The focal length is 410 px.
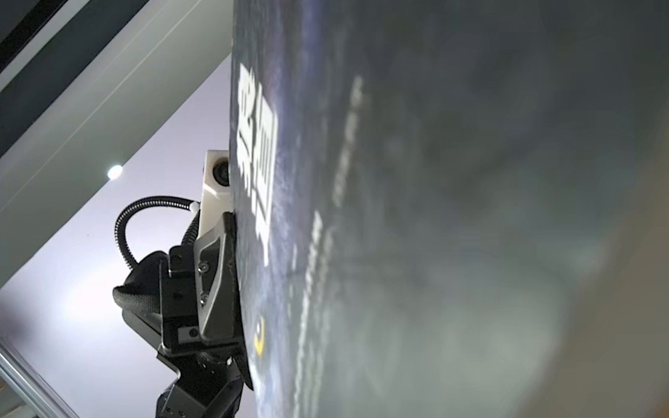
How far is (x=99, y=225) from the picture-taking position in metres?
0.794

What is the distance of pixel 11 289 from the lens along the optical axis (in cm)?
77.9

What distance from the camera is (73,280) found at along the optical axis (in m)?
0.785

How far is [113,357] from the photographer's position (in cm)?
77.7

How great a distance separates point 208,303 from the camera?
9.64 inches

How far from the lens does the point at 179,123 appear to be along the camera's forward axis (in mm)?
810

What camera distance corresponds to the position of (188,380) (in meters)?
0.347

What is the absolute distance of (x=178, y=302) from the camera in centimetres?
27.7

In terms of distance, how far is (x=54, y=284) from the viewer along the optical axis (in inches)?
30.83
